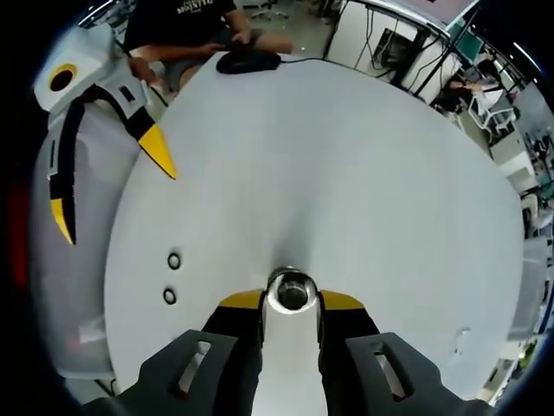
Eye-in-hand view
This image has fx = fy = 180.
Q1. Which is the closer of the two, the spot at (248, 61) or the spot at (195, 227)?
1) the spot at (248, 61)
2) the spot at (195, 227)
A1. 2)

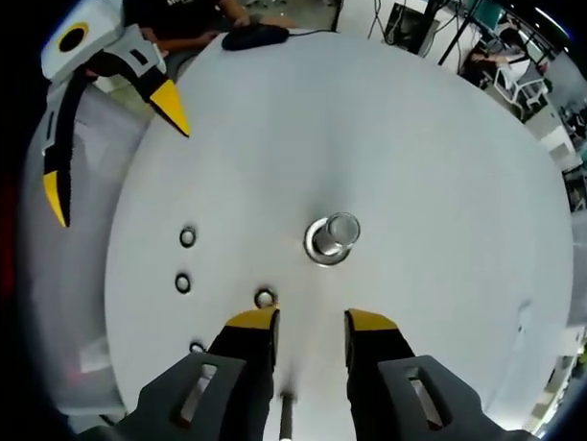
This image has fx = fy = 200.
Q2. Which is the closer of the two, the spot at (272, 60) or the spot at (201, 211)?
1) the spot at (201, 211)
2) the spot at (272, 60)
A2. 1)

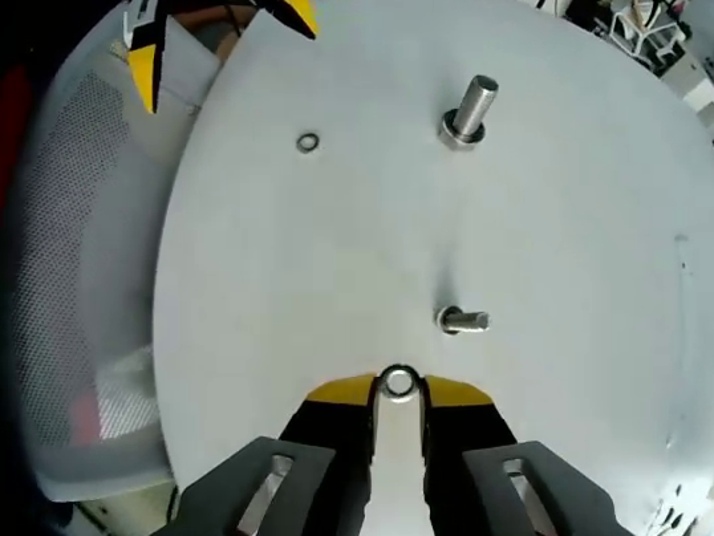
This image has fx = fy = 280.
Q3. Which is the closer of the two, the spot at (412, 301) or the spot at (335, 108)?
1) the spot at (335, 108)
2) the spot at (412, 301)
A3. 2)

